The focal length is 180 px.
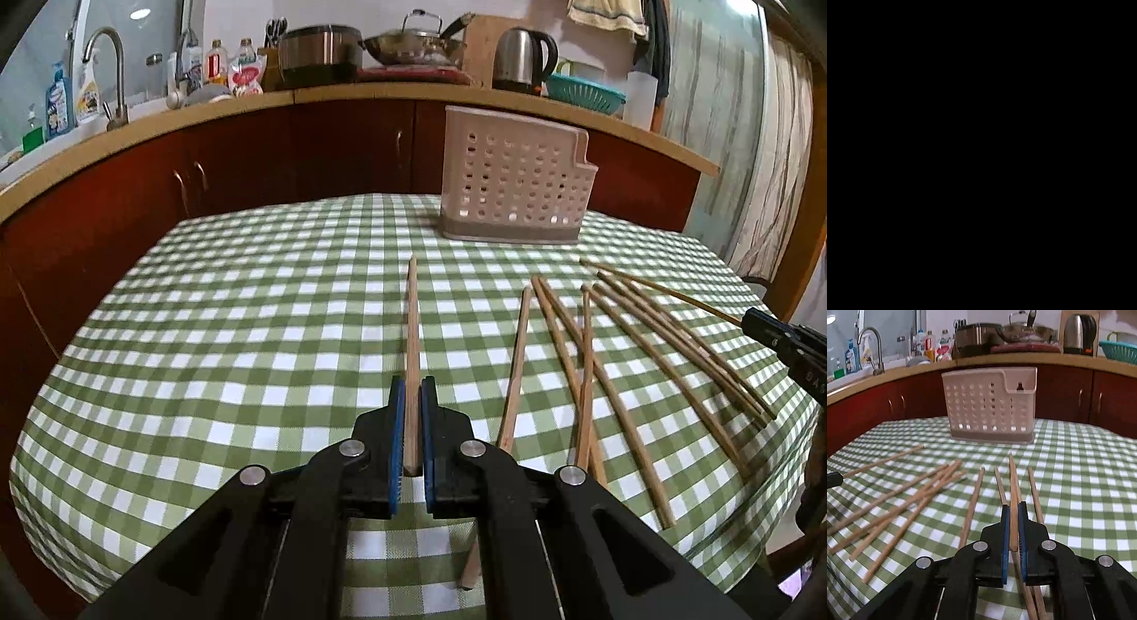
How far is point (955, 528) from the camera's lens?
0.652ft

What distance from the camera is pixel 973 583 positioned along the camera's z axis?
0.184ft

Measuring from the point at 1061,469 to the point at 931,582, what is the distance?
258 mm

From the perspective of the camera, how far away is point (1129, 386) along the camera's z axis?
0.396m

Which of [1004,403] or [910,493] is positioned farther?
[1004,403]

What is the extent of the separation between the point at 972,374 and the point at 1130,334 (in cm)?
84.6

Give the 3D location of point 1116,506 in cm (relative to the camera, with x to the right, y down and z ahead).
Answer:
(17.0, 5.5, 18.4)

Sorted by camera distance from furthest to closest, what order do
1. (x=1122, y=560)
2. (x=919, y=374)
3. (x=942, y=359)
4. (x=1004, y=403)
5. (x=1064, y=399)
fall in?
(x=942, y=359), (x=919, y=374), (x=1064, y=399), (x=1004, y=403), (x=1122, y=560)

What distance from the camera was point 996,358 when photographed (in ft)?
2.335

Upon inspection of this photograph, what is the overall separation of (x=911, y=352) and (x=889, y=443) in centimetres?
106.4

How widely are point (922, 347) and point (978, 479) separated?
1.294m

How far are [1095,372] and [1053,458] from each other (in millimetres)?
413

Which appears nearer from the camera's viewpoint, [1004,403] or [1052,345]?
[1004,403]

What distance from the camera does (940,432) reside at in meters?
0.458

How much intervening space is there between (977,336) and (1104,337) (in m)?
0.728

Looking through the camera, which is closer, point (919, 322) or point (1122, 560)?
point (1122, 560)

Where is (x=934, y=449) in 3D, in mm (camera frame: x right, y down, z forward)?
(-100, -33, 379)

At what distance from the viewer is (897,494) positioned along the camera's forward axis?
262 mm

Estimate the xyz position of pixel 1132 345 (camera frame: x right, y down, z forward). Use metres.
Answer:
(0.613, -0.527, 0.453)

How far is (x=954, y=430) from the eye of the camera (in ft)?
1.306

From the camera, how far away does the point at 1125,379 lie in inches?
15.53

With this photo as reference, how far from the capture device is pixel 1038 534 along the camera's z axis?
0.082 metres

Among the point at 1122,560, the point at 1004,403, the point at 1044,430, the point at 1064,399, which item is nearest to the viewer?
the point at 1122,560
